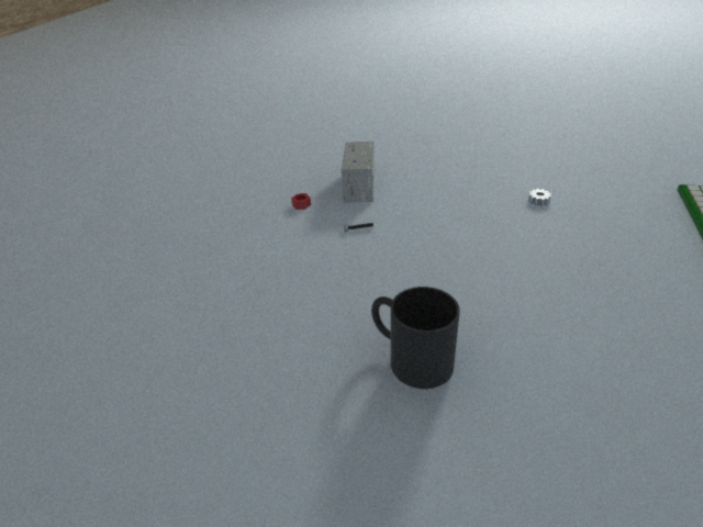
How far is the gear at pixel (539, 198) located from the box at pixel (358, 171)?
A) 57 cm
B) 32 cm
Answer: B)
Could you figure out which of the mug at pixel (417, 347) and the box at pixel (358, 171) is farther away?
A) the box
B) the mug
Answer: A)
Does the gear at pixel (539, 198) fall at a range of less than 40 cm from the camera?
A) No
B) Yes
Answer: A)
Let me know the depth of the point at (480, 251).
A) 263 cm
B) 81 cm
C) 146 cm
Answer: B)
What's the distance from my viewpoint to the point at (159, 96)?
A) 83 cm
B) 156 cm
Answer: B)
